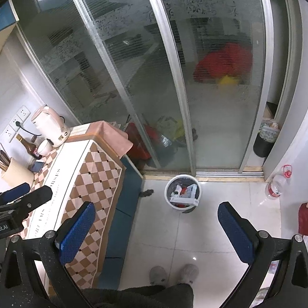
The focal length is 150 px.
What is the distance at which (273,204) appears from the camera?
975 millimetres

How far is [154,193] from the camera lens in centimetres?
140.4

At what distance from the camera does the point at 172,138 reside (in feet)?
3.43

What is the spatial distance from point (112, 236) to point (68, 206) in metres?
0.50

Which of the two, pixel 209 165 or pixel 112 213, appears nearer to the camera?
pixel 112 213

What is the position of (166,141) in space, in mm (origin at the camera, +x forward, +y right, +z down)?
(1081, 90, -96)

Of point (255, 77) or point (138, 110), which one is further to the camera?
point (138, 110)

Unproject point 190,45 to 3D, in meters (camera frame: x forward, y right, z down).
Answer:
(0.528, 0.164, -0.509)

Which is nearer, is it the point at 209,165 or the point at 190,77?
the point at 190,77

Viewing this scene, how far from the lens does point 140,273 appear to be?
36.87 inches

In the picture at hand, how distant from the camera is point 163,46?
0.55 meters

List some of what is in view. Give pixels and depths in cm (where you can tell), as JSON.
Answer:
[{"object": "checkered cloth", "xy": [91, 180], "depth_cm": 66.6}, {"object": "red cap", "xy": [287, 173]}, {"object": "small dark scrap", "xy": [147, 192], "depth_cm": 142.6}, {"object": "white trash bucket", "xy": [166, 193], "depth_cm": 106.9}]

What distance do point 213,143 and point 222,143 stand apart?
0.260ft

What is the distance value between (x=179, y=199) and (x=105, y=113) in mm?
787

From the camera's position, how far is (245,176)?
124.7cm

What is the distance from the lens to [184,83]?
2.287 ft

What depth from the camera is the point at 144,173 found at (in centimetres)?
152.3

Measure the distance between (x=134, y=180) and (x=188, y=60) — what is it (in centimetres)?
94.2
